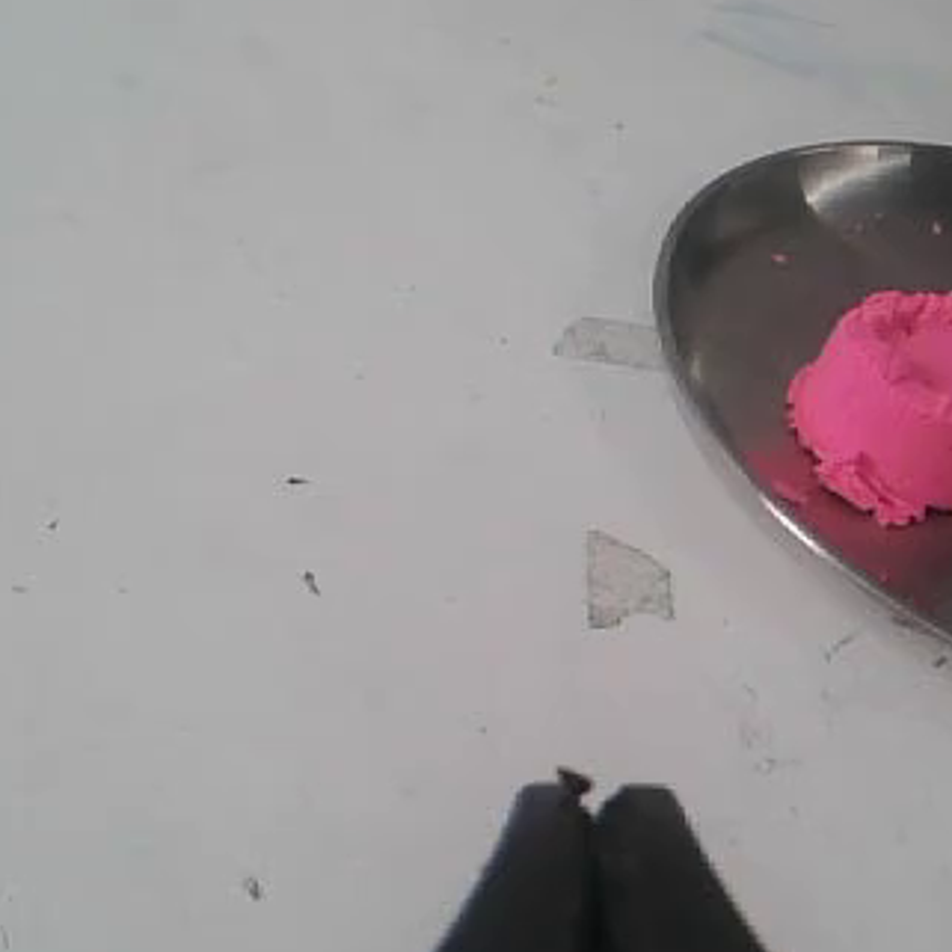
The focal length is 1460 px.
**Would nudging the camera rightward bring the round steel plate at 731,215 closer to the middle of the view?**
Yes.

**Does dragging the round steel plate at 731,215 leftward take it away from the middle of the image?**
No.

